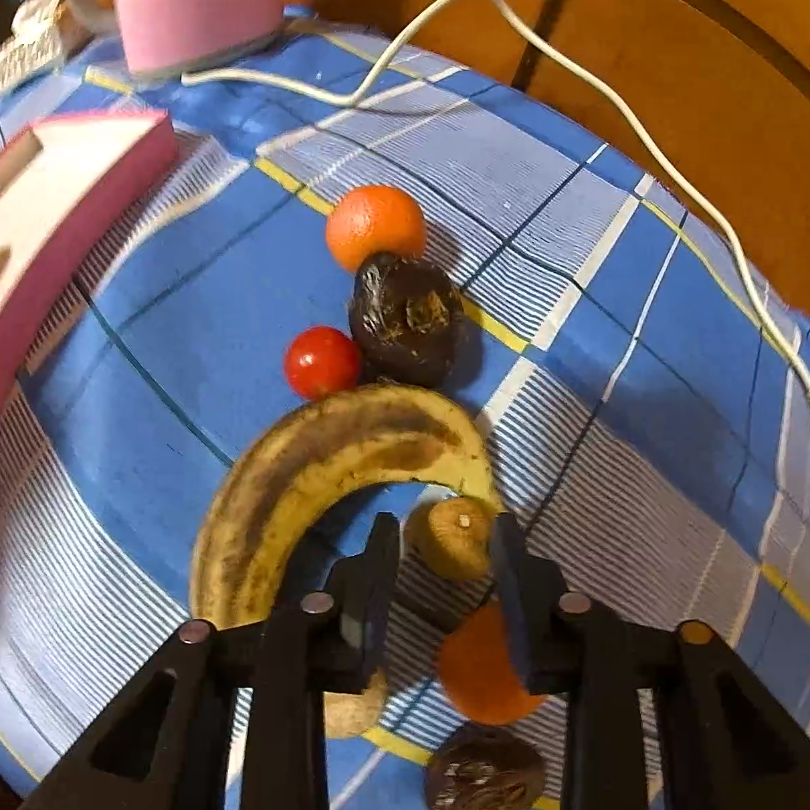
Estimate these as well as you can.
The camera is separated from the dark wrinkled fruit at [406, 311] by 13cm.
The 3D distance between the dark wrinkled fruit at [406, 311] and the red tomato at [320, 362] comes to 3cm.
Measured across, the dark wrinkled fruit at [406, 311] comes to 4cm.
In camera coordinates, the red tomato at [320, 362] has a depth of 13cm.
